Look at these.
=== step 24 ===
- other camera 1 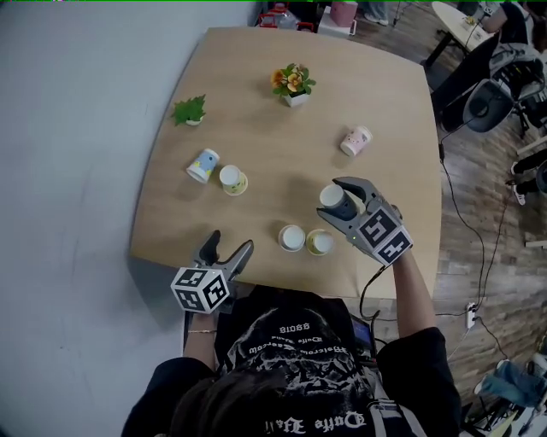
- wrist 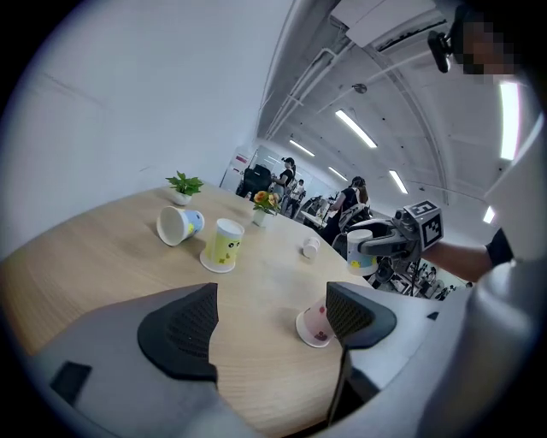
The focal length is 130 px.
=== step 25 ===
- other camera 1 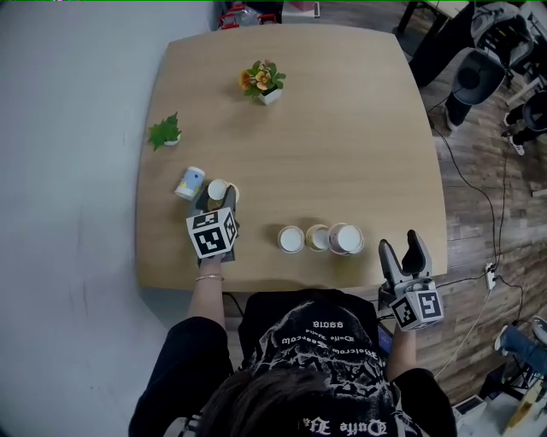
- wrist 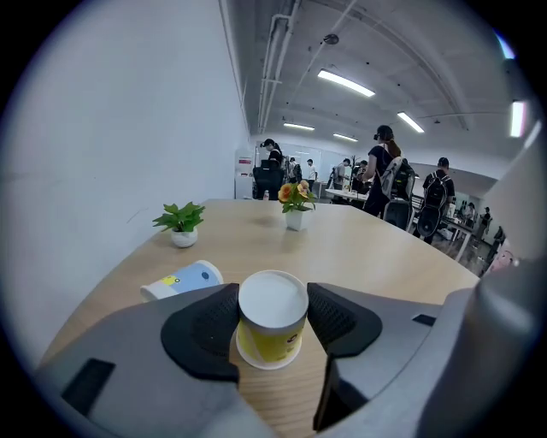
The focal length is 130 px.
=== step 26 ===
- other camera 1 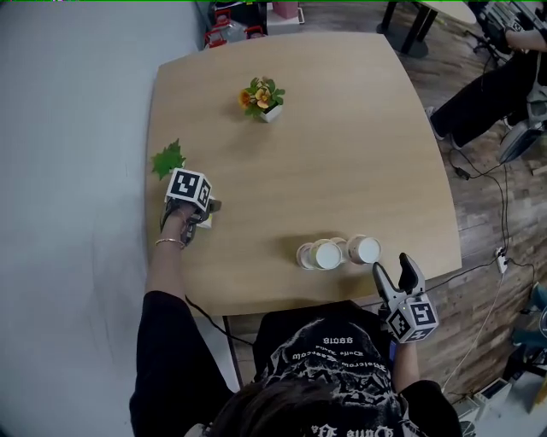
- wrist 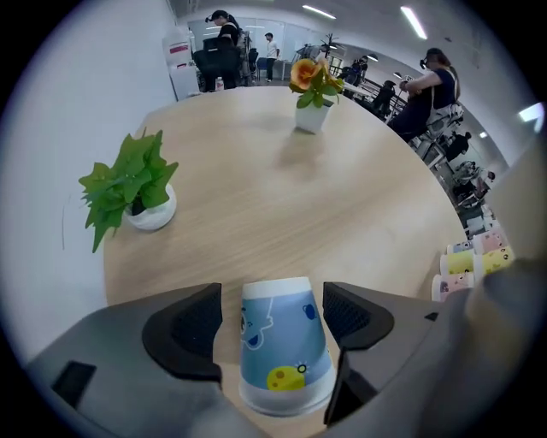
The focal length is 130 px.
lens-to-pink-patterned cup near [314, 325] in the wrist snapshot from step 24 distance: 16.1 cm.
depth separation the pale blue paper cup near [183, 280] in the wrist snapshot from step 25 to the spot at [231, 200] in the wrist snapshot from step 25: 62.2 cm.
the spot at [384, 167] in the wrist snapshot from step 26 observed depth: 23.8 cm.
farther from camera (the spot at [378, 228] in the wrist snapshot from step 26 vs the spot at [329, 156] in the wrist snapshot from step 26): The spot at [329, 156] in the wrist snapshot from step 26.
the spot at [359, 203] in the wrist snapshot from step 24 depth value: 146.2 cm.
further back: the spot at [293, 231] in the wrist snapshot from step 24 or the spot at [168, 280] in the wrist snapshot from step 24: The spot at [293, 231] in the wrist snapshot from step 24.
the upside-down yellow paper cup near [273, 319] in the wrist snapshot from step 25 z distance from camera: 7.2 cm.
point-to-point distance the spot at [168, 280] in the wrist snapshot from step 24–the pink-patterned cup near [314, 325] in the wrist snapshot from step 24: 23.2 cm.
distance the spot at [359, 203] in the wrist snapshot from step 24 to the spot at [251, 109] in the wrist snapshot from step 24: 195.1 cm.
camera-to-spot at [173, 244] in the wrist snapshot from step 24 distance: 20.4 cm.
